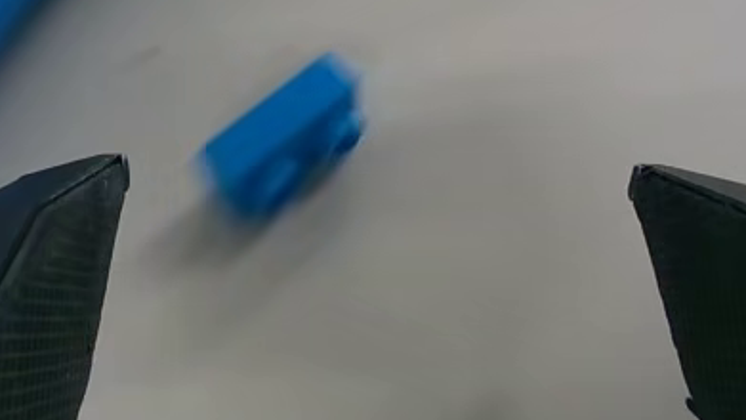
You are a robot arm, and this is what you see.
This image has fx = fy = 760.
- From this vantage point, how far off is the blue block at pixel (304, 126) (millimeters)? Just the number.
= 139
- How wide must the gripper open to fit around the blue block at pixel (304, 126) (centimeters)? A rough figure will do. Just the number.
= 2
